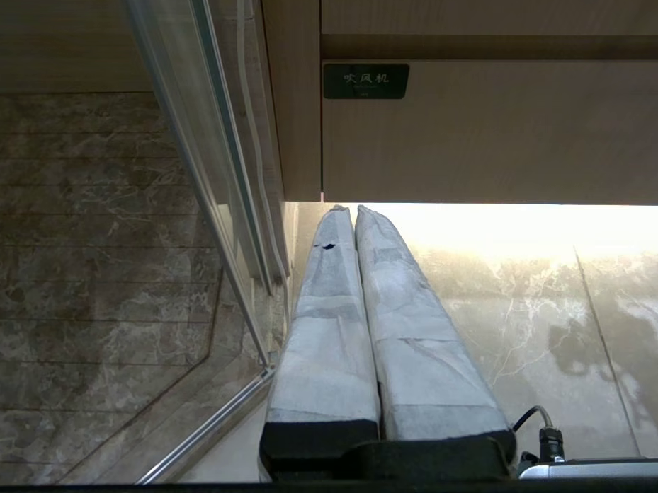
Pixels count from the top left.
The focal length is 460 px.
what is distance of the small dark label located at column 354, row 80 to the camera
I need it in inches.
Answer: 20.1 in
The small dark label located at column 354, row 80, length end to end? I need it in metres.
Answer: 0.093 m
